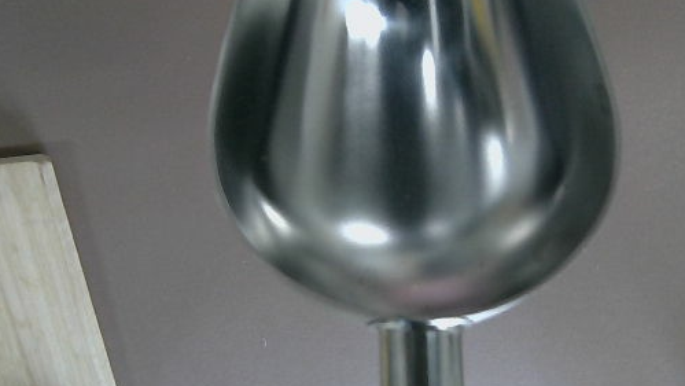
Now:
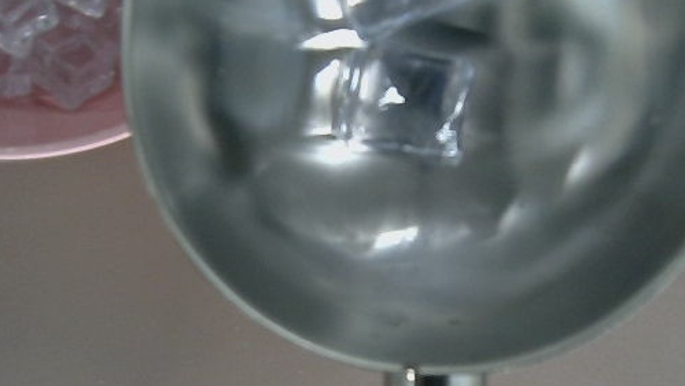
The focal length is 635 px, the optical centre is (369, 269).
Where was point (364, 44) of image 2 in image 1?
out of view
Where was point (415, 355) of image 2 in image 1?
moved
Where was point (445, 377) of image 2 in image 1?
moved
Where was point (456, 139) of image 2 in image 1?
out of view
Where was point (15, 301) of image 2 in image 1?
out of view
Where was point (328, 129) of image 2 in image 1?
out of view
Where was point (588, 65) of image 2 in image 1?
out of view
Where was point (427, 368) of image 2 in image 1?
moved
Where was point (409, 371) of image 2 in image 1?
moved
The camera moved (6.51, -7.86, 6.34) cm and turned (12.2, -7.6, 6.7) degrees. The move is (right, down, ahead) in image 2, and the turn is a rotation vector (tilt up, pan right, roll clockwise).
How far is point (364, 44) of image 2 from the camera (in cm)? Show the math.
Match in image 1: out of view, so can't triangulate
Depth ≈ 11.9 cm
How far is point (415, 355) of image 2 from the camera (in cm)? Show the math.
Match in image 1: it moved, so can't triangulate
Depth ≈ 10.7 cm
